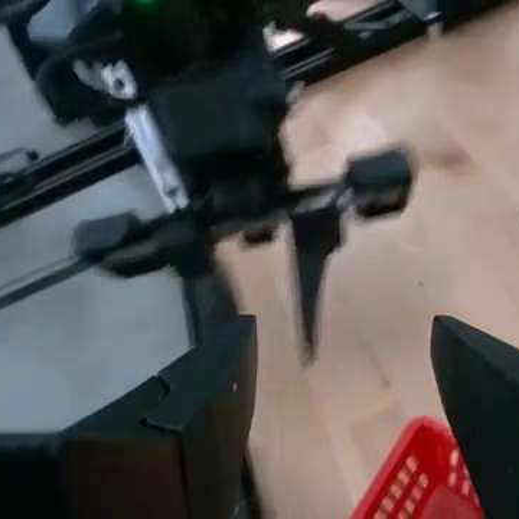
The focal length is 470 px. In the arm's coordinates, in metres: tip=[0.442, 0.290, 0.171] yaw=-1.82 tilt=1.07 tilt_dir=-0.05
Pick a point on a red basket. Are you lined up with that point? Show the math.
Red basket: at (421, 489)
Where the gripper would land, going straight down: (438, 495)
Gap right in the picture ≈ -0.007 m
Gap up in the picture ≈ 0.001 m
Picture right, in the arm's axes = (cos(yaw), sin(yaw)) = (cos(-1.82), sin(-1.82)) = (-0.247, -0.969)
Picture up, in the arm's axes = (-sin(yaw), cos(yaw)) = (0.969, -0.247)
Move = gap right * picture right + gap up * picture up = -0.007 * (-0.247, -0.969) + 0.001 * (0.969, -0.247) = (0.003, 0.007) m
New position = tip + move = (0.442, 0.290) + (0.003, 0.007) = (0.445, 0.297) m
Distance to move = sqrt(0.003^2 + 0.007^2) = 0.008 m
Lined up (within 0.02 m)? 0.008 < 0.02, so yes
